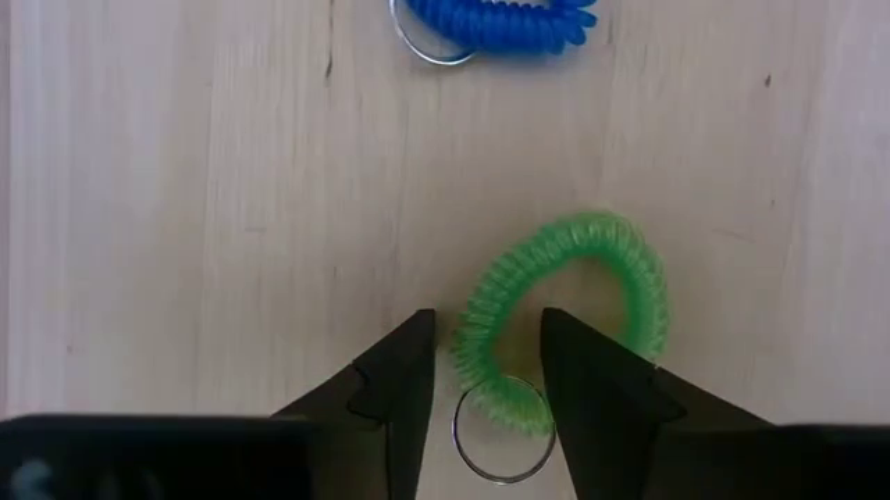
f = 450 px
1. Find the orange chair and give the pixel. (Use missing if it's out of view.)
missing
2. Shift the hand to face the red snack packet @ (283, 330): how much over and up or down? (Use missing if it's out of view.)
missing
